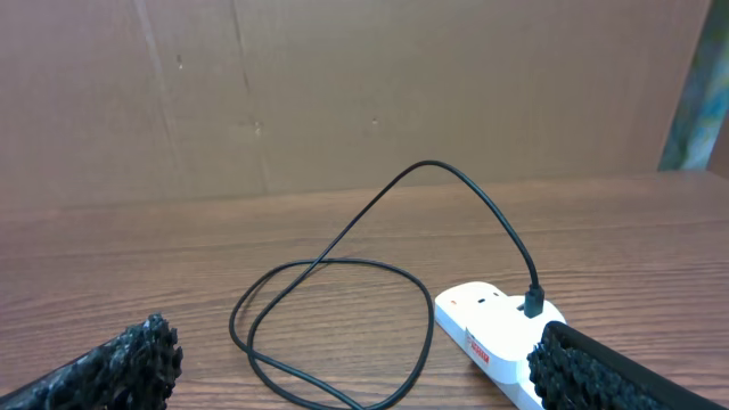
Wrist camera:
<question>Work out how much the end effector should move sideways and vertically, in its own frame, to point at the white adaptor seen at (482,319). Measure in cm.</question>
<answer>Right by 8.7cm; down by 11.7cm</answer>
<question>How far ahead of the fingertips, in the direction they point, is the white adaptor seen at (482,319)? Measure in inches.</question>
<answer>5.4in</answer>
